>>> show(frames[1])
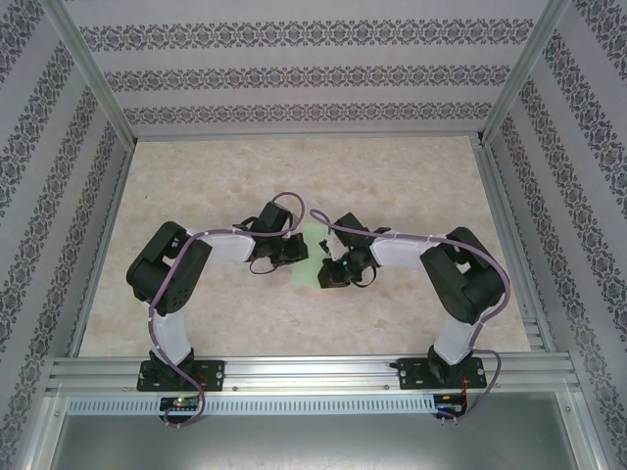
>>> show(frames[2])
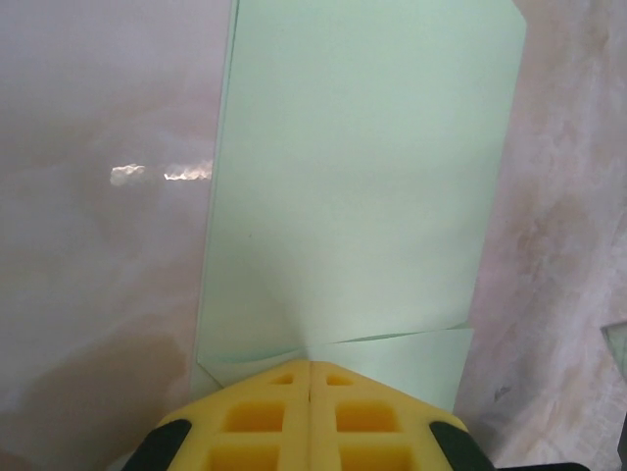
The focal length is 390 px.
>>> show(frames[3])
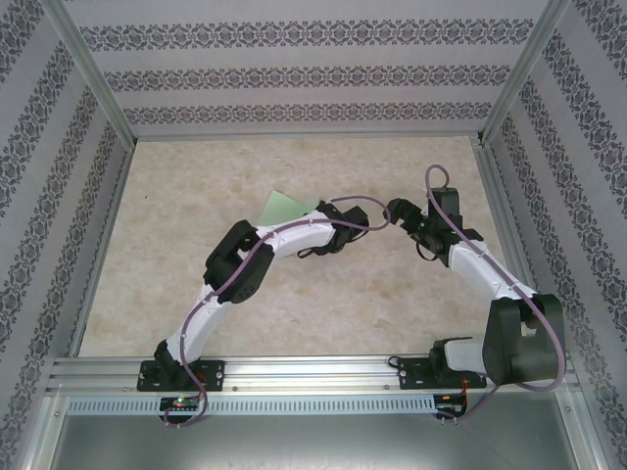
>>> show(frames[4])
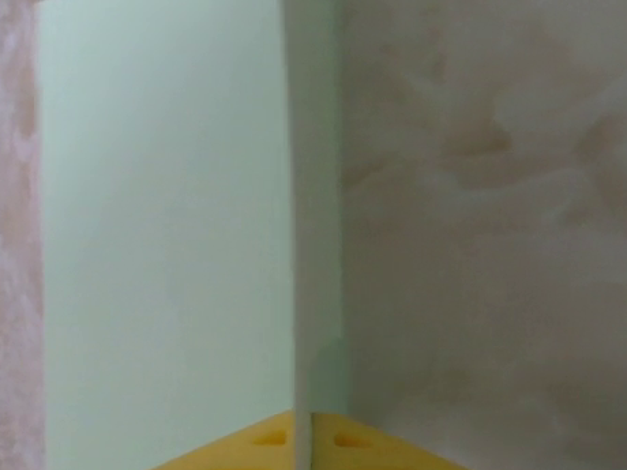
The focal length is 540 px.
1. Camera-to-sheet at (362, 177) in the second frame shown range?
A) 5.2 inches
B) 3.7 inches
B
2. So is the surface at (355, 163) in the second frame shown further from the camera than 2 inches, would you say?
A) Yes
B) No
A
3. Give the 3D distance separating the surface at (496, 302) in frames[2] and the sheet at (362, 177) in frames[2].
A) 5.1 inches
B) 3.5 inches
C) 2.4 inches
B
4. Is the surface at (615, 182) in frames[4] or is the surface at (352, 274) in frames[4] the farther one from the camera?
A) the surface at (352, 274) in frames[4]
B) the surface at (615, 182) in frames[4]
A
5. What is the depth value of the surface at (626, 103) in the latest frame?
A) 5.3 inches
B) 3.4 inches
B
